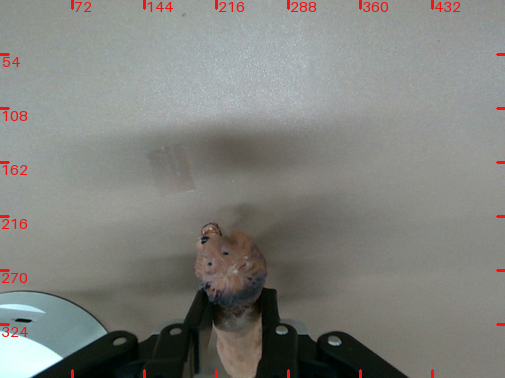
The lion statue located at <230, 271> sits 13.3cm from the camera.
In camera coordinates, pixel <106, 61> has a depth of 16.8cm.
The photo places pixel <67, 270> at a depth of 19.7cm.
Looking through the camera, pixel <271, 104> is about 17.7cm away.
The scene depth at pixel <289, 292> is 20.7cm.
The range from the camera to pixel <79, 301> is 20.3cm.
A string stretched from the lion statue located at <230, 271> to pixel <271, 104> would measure 9.8cm.
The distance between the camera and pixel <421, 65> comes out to 17.5cm.
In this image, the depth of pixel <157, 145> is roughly 18.0cm.
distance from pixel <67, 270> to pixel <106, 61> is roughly 13.3cm
